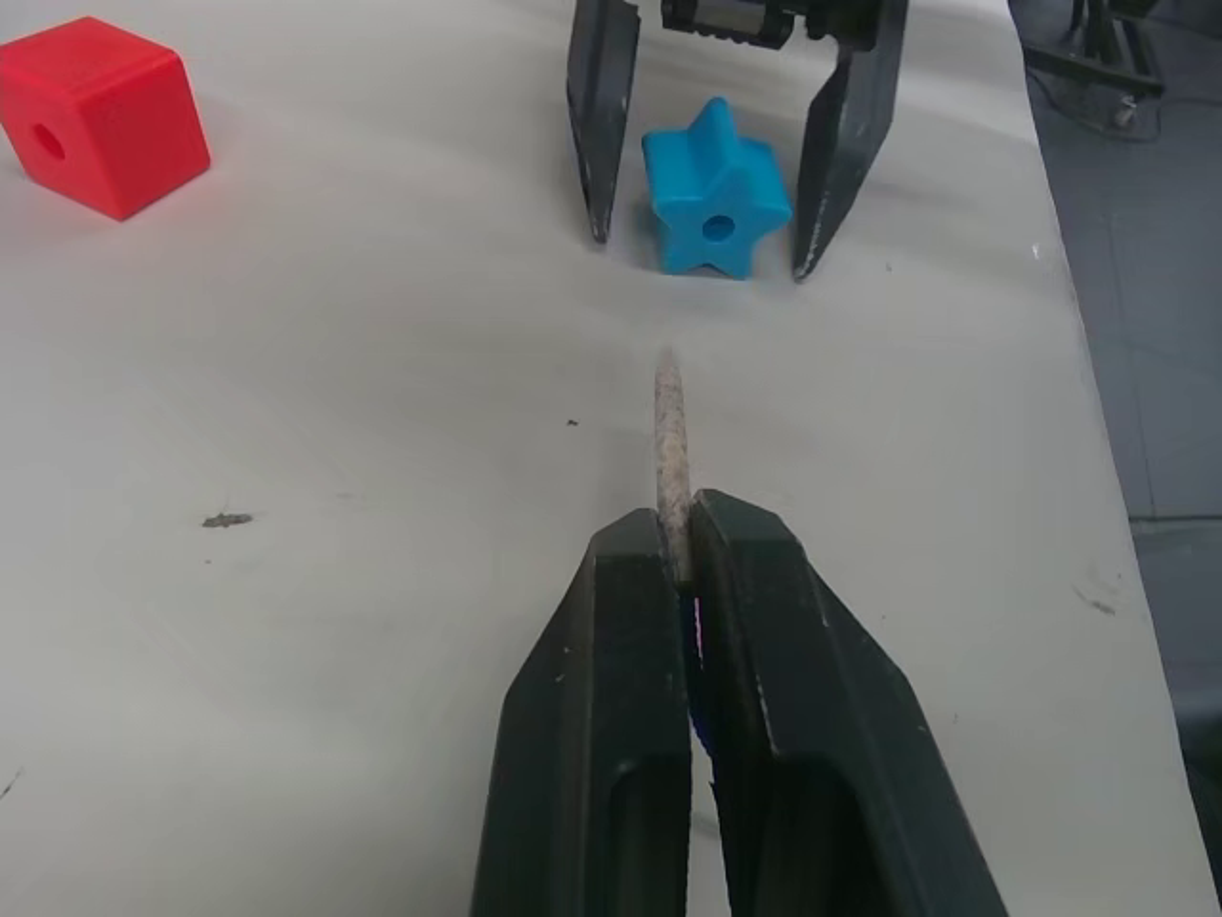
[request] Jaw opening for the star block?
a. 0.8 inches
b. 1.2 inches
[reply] b. 1.2 inches
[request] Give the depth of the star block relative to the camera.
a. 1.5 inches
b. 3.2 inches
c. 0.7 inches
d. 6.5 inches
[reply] d. 6.5 inches
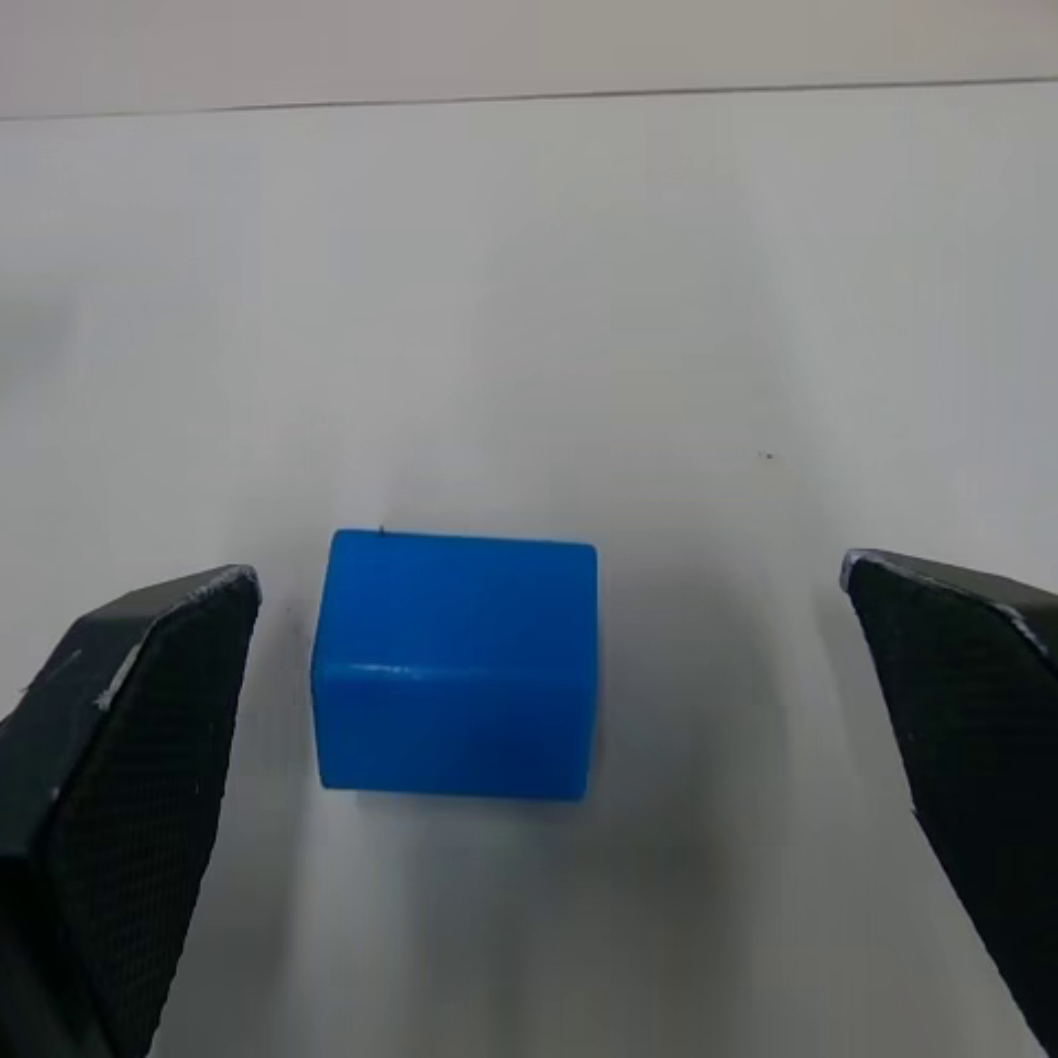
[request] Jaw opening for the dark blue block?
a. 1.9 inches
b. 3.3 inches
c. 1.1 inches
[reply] c. 1.1 inches
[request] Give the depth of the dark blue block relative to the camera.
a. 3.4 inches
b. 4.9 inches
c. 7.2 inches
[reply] a. 3.4 inches
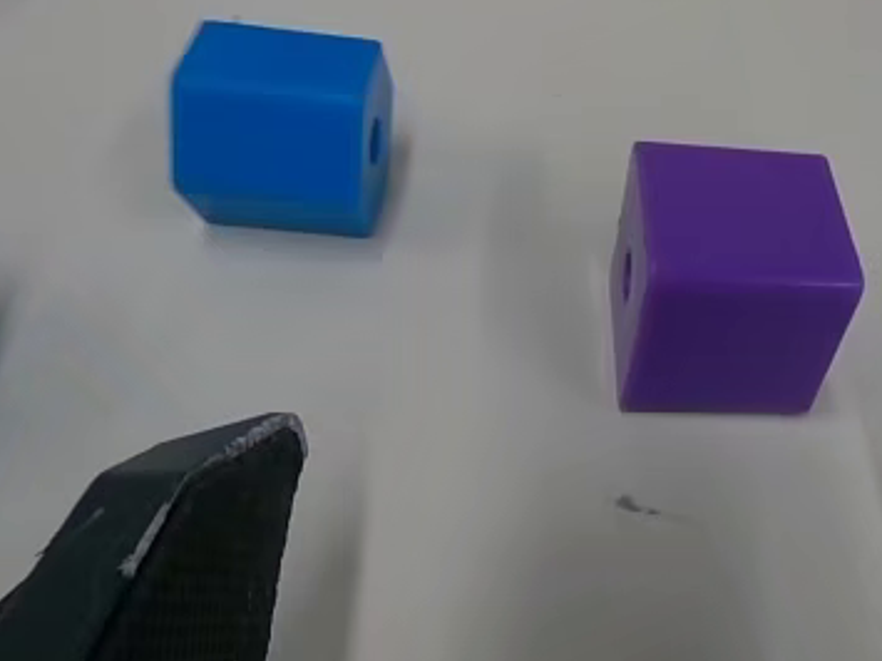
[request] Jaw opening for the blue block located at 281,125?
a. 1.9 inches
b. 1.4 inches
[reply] b. 1.4 inches
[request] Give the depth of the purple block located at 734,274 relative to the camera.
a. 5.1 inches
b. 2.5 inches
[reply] a. 5.1 inches
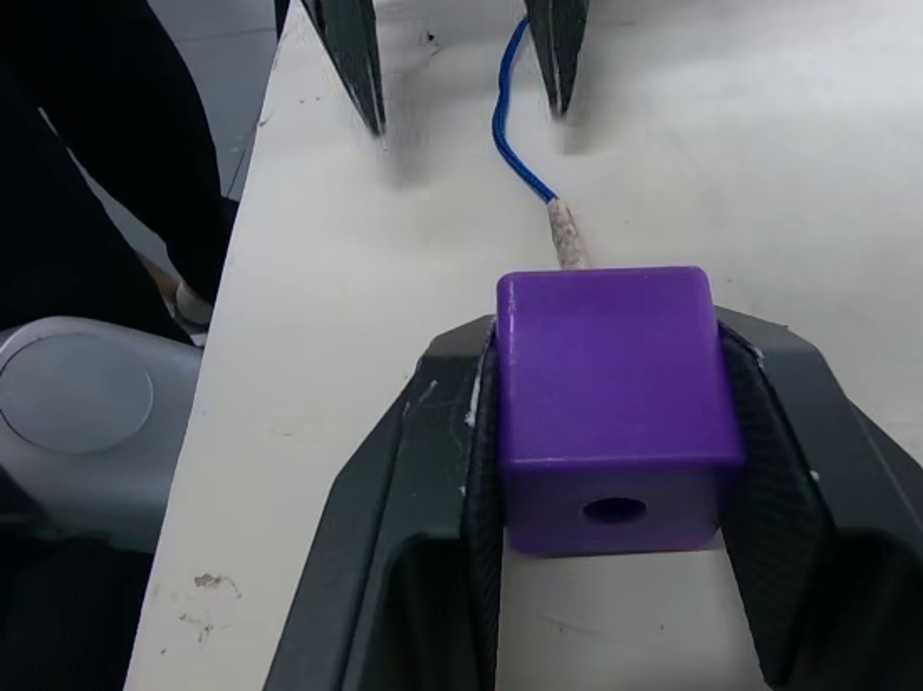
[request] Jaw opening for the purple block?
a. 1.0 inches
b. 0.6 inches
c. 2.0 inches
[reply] a. 1.0 inches
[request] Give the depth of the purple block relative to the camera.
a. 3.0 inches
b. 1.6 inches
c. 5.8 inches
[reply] a. 3.0 inches
